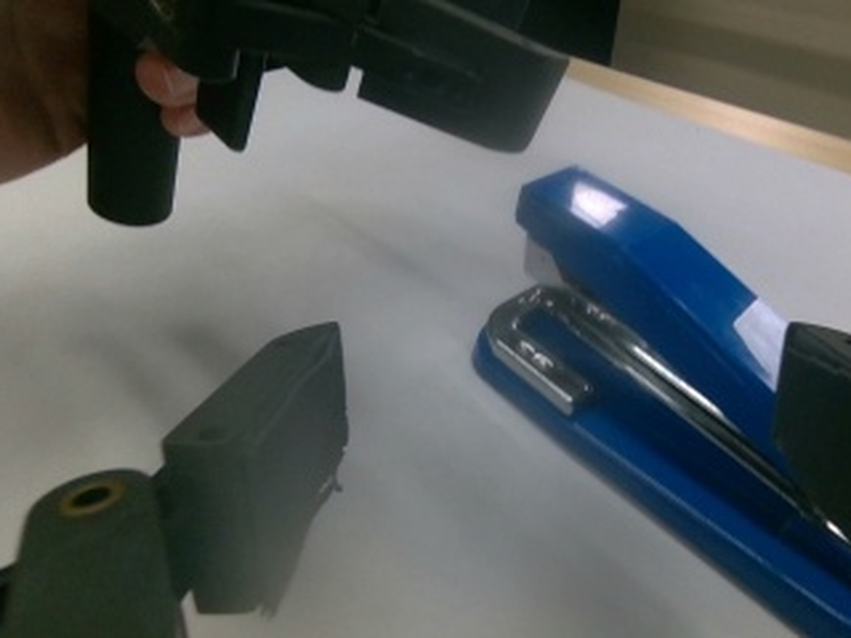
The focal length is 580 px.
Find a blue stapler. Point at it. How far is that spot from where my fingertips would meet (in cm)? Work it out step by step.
Where the fingertips would meet: at (552, 351), depth ≈ 11.2 cm
Blue stapler: at (631, 352), depth ≈ 16.0 cm
Forward = object depth − fingertip depth = 16.0 − 11.2 = 4.8 cm
Right of the fingertips ≈ 2.6 cm
Down from the fingertips ≈ 0.3 cm
Straight-line distance = √(forward² + right² + down²) = √(4.8² + 2.6² + 0.3²) = 5.5 cm
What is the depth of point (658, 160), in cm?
31.1
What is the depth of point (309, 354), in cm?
8.4
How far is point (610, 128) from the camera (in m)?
0.345
